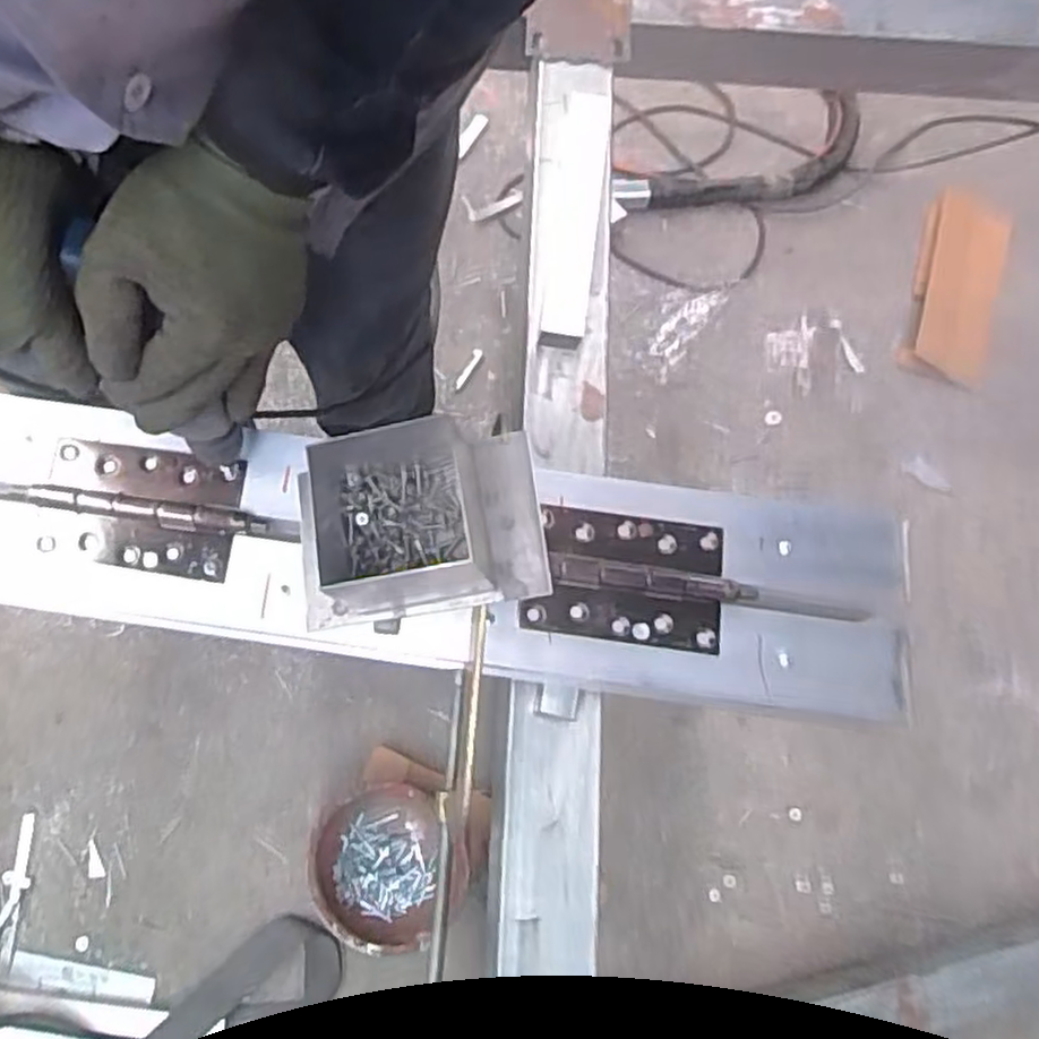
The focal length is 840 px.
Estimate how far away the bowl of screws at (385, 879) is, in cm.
108.8
